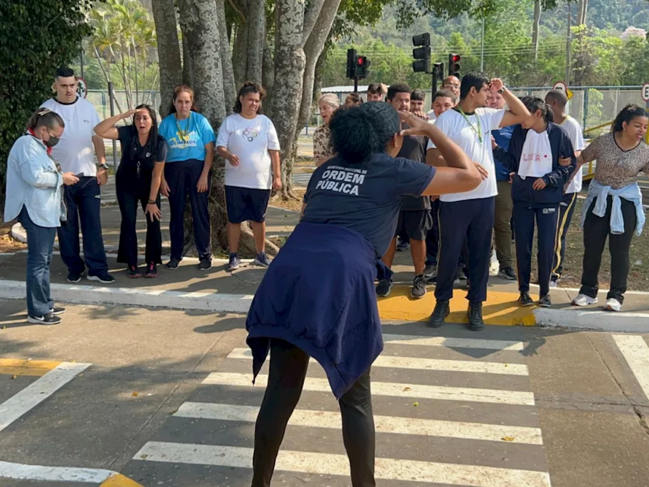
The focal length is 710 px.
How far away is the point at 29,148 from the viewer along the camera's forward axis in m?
5.92

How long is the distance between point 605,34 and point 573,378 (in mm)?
80260

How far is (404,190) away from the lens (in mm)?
3157

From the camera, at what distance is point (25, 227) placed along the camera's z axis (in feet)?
20.0

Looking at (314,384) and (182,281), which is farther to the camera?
(182,281)

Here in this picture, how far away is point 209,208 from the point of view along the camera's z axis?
8.32 metres

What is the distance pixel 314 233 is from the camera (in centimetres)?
308

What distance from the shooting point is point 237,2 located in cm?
1411

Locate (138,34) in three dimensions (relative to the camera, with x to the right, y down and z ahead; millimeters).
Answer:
(-12636, -14190, 48748)

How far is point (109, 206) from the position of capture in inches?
565

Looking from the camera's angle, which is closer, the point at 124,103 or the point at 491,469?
the point at 491,469

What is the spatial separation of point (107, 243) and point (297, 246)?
7.37 metres

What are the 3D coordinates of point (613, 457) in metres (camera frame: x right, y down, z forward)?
(1.57, 1.16, 3.86)

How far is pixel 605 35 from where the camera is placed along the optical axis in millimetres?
76009

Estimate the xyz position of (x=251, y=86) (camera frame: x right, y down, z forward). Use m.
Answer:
(-0.74, -1.59, 7.24)

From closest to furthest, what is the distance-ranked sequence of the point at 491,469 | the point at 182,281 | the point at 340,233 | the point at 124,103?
the point at 340,233 → the point at 491,469 → the point at 182,281 → the point at 124,103

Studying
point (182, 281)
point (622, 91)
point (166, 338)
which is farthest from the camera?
point (622, 91)

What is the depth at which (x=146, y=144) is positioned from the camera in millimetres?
7152

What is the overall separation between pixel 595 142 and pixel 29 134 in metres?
4.88

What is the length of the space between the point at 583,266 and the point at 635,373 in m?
1.62

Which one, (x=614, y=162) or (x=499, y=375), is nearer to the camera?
(x=499, y=375)

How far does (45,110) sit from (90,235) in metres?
1.47

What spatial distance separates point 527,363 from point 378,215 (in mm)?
2719
